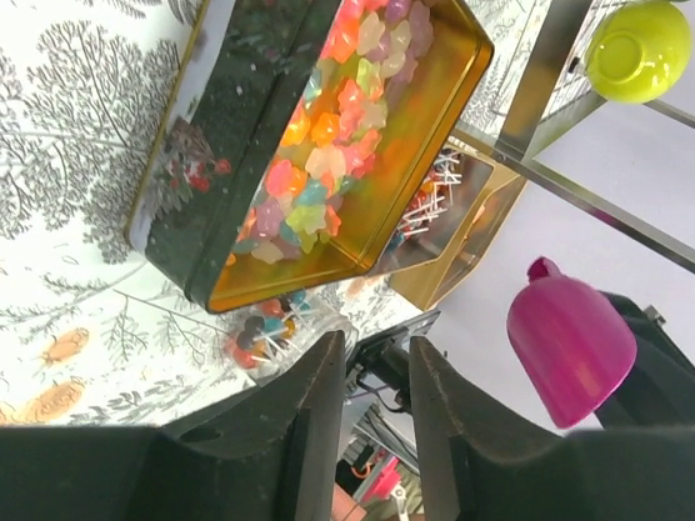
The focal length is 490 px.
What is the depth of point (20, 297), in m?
0.196
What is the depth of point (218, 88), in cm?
18.7
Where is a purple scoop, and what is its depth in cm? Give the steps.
Position in the image: (571, 341)
Edges: (523, 365), (610, 304)
Apparent size = √((610 - 523)² + (365 - 304)²) = 106 px
Physical size ≈ 5.9 cm
Distance = focal length × physical size / apparent size = 490 × 5.9 / 106 = 27.3 cm
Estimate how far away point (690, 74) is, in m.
0.834
